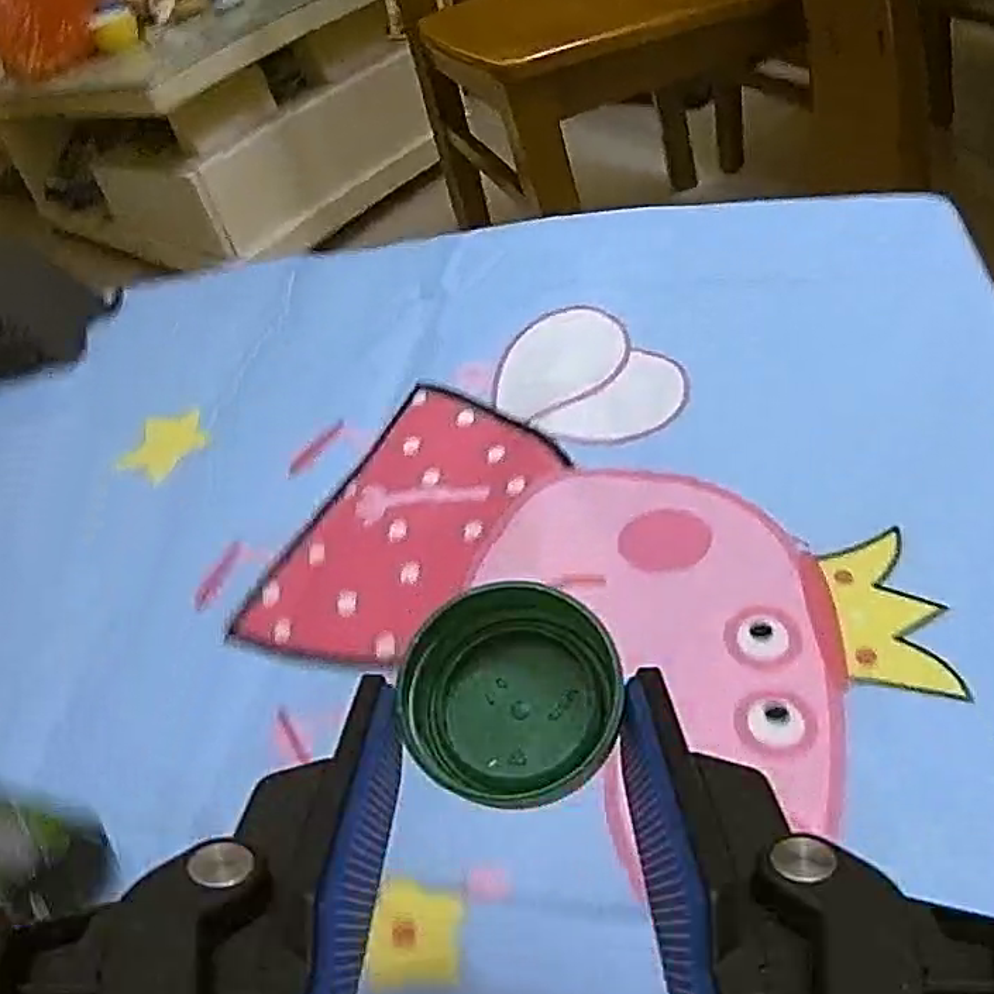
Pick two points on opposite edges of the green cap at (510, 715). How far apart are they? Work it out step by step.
True span ~ 3.3 cm
Edge pixels: (510, 583), (510, 807)
Span in pixels = 807 - 583 = 224 px
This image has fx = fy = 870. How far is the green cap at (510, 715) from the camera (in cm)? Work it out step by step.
Depth = focal length * true span / span in pixels = 870 * 3.3 / 224 = 12.8 cm
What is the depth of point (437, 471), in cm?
31.3
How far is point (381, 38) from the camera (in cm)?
149.3
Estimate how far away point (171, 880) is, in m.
0.072
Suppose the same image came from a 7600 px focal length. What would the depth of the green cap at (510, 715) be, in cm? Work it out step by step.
Depth = focal length * true span / span in pixels = 7600 * 3.3 / 224 = 112.0 cm
